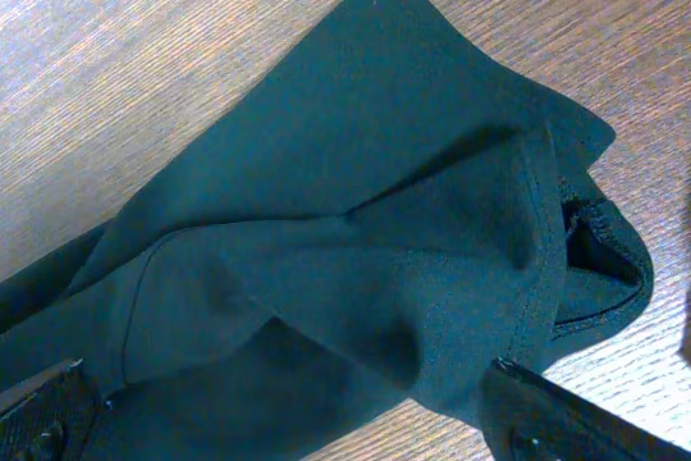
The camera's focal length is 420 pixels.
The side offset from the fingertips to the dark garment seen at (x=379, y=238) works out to 37mm right.
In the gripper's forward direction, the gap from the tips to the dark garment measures 77mm.
